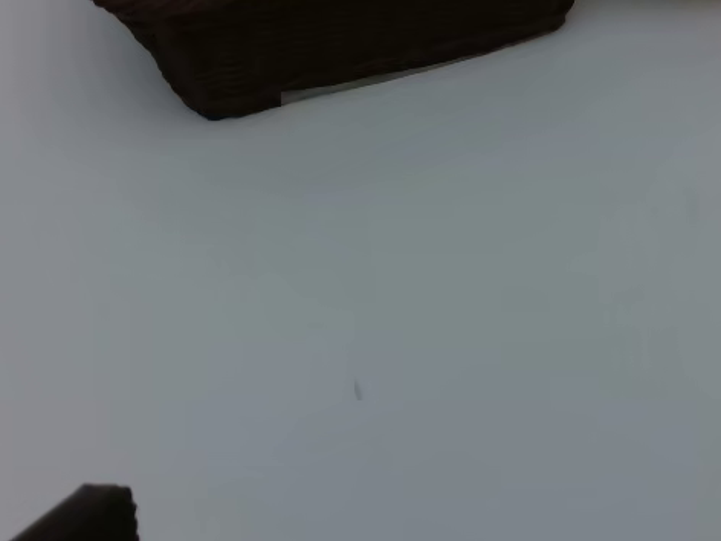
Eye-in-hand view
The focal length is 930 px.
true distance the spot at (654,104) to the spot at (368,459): 26.9 cm.
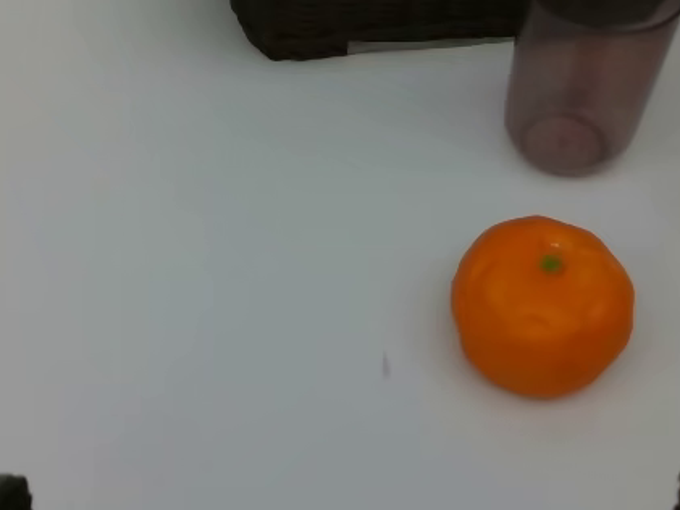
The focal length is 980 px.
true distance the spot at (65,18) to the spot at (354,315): 26.1 cm.
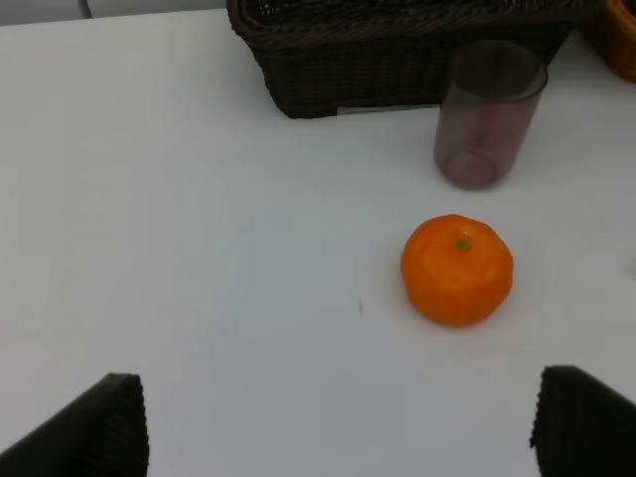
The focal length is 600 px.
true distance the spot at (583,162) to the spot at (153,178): 36.3 cm.
